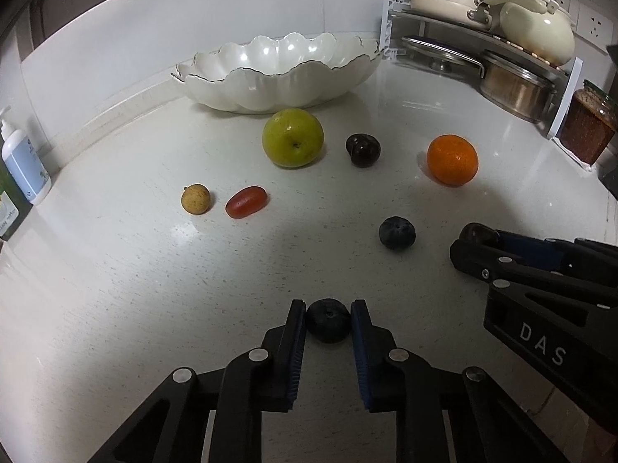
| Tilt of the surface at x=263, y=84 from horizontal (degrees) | 64 |
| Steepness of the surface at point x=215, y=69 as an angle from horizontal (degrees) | 55 |
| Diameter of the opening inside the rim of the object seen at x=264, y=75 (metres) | 0.270 |
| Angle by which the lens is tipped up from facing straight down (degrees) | 39 |
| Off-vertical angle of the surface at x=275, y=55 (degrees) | 41 |
